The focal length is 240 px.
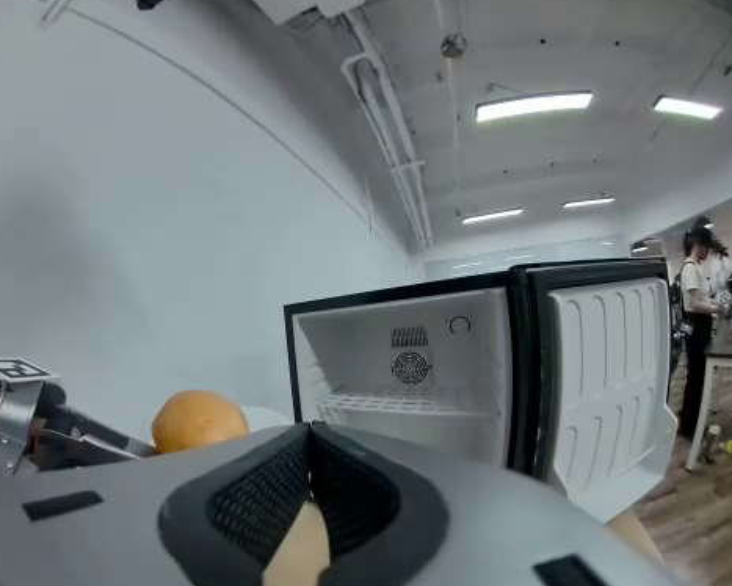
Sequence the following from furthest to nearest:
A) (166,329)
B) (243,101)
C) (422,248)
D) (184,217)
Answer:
(422,248) → (243,101) → (184,217) → (166,329)

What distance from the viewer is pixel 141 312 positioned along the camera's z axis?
369 millimetres

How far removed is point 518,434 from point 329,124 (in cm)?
218.0

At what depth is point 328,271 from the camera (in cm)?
129.7

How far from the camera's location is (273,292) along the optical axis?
82.7 centimetres

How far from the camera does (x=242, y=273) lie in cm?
68.7

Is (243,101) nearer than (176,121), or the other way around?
(176,121)

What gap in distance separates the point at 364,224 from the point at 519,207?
3875 mm

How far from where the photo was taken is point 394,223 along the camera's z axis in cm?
366.0

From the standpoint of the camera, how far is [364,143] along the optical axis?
253.3 cm

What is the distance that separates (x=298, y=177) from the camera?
44.63 inches

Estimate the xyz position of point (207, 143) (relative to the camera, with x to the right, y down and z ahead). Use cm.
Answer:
(-49.1, -50.4, 59.0)

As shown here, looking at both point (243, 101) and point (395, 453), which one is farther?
point (243, 101)

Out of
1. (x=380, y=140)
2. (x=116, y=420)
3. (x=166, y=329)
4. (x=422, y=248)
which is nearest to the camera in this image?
(x=116, y=420)

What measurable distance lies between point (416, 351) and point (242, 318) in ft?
1.69

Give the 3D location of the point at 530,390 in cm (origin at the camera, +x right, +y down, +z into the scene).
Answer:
(20.9, 11.7, 26.3)

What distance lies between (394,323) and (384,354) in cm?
8.0

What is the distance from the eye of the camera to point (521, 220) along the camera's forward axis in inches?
181.87

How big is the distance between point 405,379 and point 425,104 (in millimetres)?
3079

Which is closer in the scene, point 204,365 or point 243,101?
point 204,365

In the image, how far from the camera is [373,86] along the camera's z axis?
4.901ft

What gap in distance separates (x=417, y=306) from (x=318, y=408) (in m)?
0.29

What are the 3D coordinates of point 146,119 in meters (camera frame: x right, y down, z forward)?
(-0.552, -0.484, 0.381)
